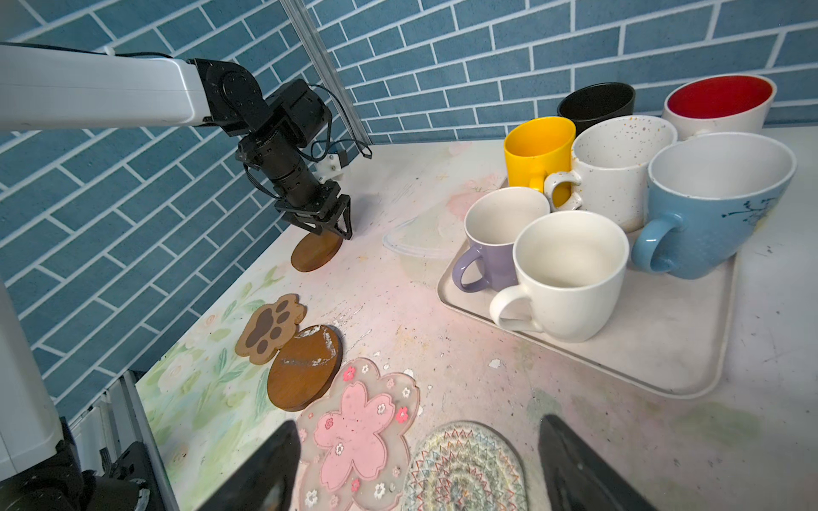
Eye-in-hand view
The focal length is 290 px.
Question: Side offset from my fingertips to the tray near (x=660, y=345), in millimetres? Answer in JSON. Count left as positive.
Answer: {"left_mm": -220}

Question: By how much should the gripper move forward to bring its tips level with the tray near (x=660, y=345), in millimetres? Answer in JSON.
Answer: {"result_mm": 136}

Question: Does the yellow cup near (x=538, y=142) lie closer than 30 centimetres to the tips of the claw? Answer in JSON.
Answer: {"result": false}

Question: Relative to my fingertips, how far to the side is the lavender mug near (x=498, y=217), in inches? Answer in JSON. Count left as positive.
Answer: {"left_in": -4.1}

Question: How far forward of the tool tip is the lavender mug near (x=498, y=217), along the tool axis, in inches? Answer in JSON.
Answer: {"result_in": 10.7}

